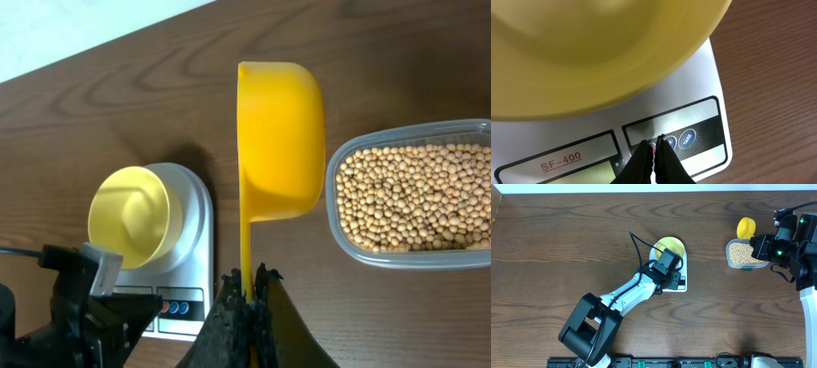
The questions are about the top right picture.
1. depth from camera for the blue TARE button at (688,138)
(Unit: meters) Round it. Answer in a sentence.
Seen from the camera, the blue TARE button at (688,138) lies at a depth of 0.11 m.
